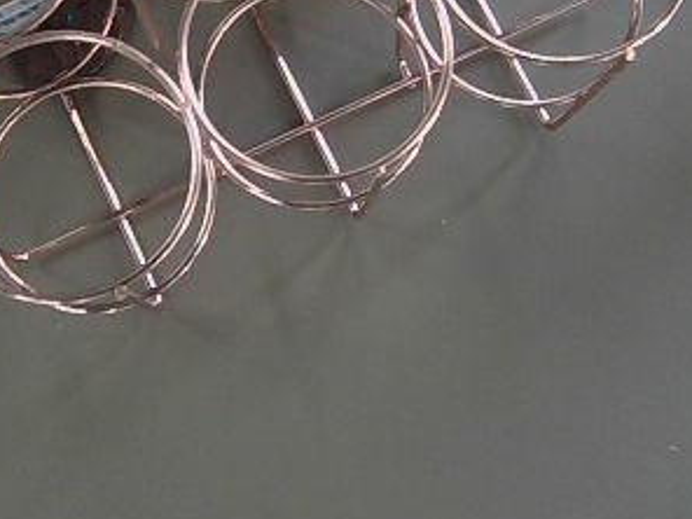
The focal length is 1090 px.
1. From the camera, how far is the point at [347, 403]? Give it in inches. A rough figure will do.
About 17 inches
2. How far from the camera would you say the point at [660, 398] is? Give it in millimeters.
About 448 millimeters
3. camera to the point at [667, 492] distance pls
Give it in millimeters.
About 444 millimeters
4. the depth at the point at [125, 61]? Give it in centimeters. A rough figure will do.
About 45 centimeters
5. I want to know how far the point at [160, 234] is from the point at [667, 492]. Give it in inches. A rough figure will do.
About 9 inches
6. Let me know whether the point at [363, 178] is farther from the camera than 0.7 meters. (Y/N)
N
